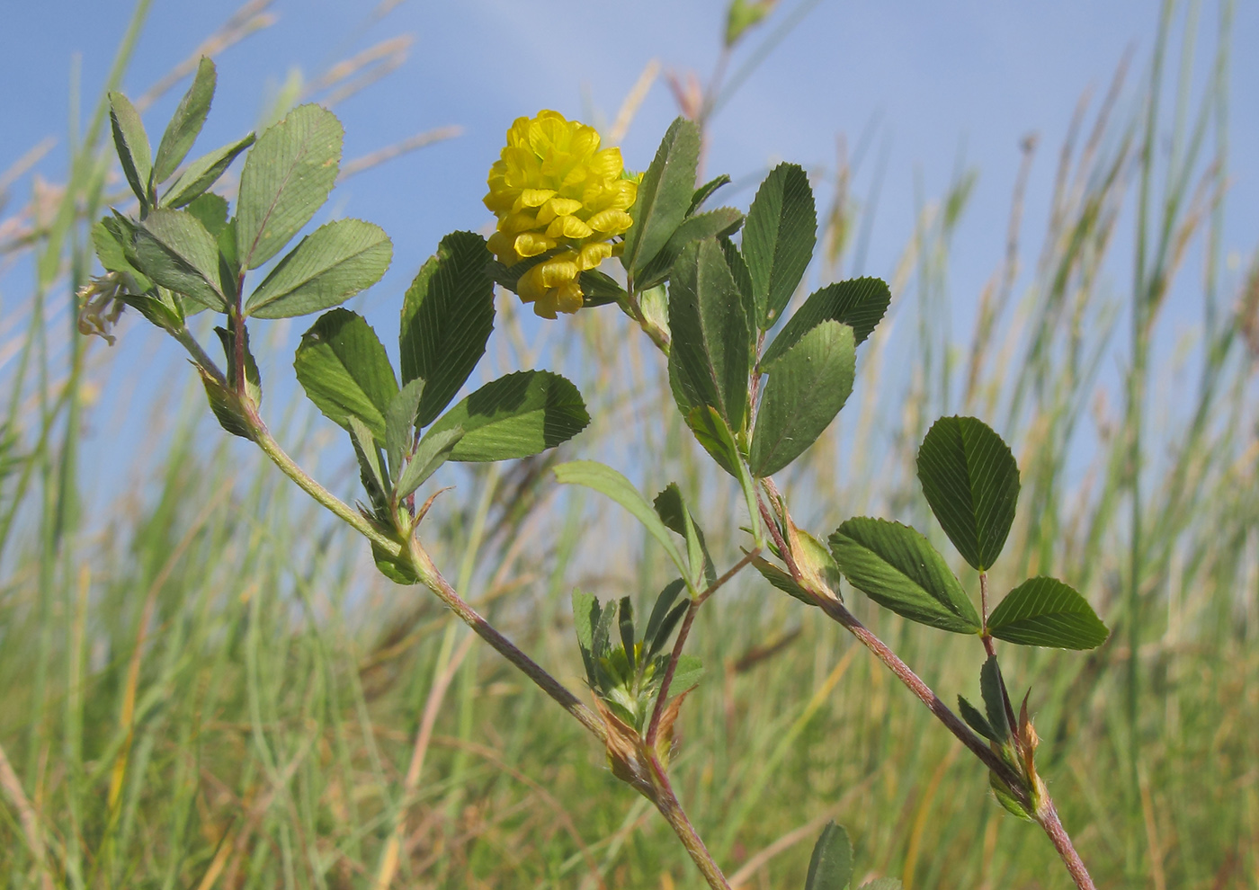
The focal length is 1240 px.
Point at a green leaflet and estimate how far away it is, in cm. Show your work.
Position in the image: (447, 320)
Edge pixels: (422, 425), (468, 232)
Apparent size = sqrt((468 - 422)^2 + (425 - 232)^2) = 198 px
Actual size: about 1.3 cm
Distance = focal length * actual size / apparent size = 1240 * 1.3 / 198 = 8.1 cm
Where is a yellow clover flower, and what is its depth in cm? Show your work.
Position in the image: (558, 207)
Edge pixels: (553, 317), (558, 113)
Apparent size = sqrt((558 - 553)^2 + (317 - 113)^2) = 204 px
Actual size: about 1.3 cm
Distance = focal length * actual size / apparent size = 1240 * 1.3 / 204 = 7.9 cm
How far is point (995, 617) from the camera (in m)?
0.08
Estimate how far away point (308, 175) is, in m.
0.08
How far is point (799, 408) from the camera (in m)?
0.07
